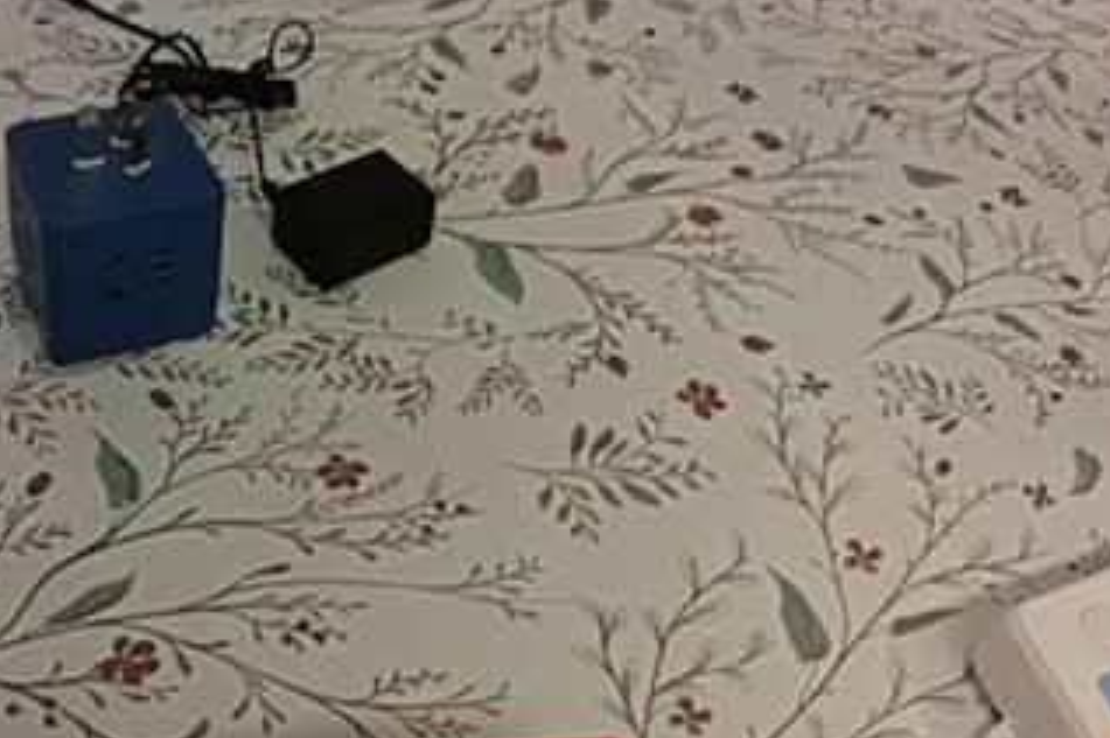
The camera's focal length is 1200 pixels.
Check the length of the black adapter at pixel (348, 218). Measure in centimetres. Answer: At full length, the black adapter at pixel (348, 218) measures close to 5.9 cm.
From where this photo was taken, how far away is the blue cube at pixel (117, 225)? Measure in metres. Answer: In this image, the depth of the blue cube at pixel (117, 225) is roughly 0.353 m.
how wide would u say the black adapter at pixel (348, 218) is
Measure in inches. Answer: From the image, the width of the black adapter at pixel (348, 218) is estimated at 1.6 in.
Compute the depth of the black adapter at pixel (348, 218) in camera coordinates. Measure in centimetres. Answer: The black adapter at pixel (348, 218) has a depth from the camera of 41.6 cm.
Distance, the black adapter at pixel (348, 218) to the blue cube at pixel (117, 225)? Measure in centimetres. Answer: The direct distance between the black adapter at pixel (348, 218) and the blue cube at pixel (117, 225) works out to 9.2 cm.
